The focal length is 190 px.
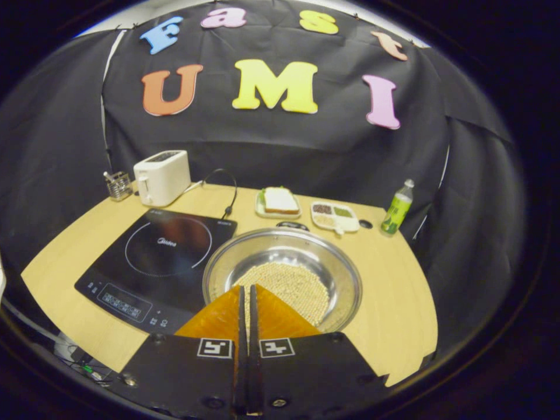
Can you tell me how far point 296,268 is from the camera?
38.7 centimetres

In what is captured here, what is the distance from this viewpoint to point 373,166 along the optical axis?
80.1 cm

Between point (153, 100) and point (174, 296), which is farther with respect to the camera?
point (153, 100)

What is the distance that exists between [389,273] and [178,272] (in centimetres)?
50.6

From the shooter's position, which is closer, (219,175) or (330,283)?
(330,283)

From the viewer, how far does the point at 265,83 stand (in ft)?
2.086

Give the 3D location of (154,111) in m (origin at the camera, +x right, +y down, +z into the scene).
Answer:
(-0.530, -0.517, 0.594)

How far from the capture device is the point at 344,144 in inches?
30.05

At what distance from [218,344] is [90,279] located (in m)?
0.369

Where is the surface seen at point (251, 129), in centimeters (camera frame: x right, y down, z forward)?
(-11.1, -39.6, 74.3)

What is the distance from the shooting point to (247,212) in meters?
0.608

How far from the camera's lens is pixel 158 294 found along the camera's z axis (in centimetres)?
23.7

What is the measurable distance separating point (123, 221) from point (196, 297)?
0.402 meters

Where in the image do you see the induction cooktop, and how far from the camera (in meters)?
[158, 256], 0.307 meters

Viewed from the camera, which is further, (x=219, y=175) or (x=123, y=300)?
(x=219, y=175)

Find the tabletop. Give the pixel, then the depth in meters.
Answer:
(395, 291), 0.359 meters

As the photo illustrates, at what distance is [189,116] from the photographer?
0.665 m

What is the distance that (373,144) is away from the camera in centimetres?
74.6

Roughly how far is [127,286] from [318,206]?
24.50 inches
